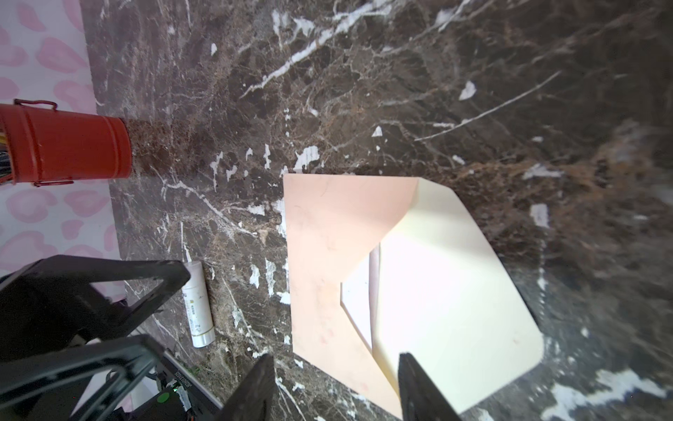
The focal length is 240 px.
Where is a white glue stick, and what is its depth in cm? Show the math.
Location: (195, 294)
Edges: (188, 262), (204, 346)
Size in the image = sqrt((204 - 188)^2 + (346 - 262)^2) = 86 px
True size ≈ 9.9 cm
Depth = focal length * true size / size in the image = 240 * 9.9 / 86 = 27.6 cm
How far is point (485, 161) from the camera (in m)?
0.12
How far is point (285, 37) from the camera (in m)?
0.18
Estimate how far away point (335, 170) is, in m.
0.17
